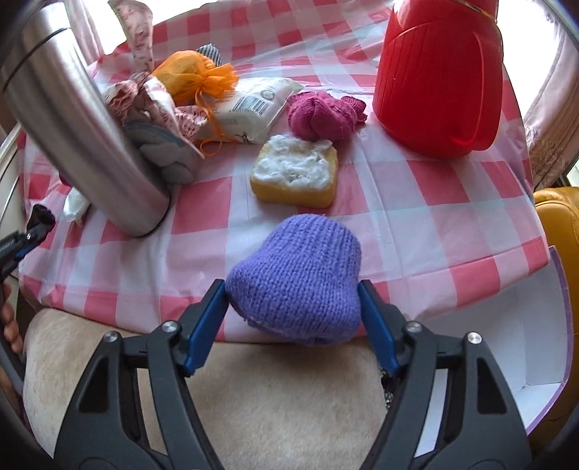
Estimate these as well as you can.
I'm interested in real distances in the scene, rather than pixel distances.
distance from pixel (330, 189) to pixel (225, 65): 17.2 centimetres
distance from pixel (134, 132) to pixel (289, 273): 18.0 centimetres
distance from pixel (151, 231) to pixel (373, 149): 22.6 centimetres
